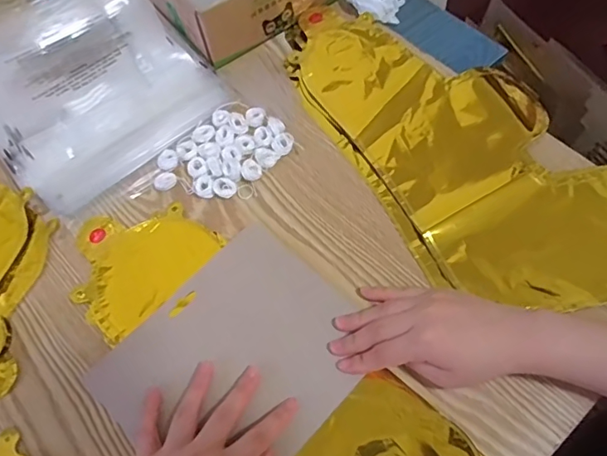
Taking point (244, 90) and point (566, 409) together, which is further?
point (244, 90)

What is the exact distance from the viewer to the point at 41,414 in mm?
381

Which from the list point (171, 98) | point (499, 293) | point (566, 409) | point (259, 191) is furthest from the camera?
point (171, 98)

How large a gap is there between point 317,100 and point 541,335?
311 millimetres

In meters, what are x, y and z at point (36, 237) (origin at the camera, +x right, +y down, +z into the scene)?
(-0.244, 0.009, 0.458)

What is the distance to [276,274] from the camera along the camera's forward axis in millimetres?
428

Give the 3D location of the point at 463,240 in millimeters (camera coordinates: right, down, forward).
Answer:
(140, 11, 429)

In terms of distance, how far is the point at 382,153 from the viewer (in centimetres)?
47.9

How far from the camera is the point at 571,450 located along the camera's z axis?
85.5cm

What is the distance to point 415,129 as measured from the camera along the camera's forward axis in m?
0.49

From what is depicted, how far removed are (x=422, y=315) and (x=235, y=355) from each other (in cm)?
15.1

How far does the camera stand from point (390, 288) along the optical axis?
415 mm

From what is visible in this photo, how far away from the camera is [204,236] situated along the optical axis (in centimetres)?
44.4

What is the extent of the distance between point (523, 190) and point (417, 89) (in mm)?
150

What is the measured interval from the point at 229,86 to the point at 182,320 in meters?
0.26

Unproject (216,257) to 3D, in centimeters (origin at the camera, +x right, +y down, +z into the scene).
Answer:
(-7.6, 2.6, 43.4)

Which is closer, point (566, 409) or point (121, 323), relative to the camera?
point (566, 409)

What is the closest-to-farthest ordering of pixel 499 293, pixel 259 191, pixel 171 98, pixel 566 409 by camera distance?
pixel 566 409, pixel 499 293, pixel 259 191, pixel 171 98

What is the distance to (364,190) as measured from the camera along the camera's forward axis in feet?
1.53

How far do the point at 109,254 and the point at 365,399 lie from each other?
0.833 feet

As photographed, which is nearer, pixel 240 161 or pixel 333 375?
pixel 333 375

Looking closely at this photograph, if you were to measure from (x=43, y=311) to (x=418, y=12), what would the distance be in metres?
0.52

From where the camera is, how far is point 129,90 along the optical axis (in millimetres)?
525
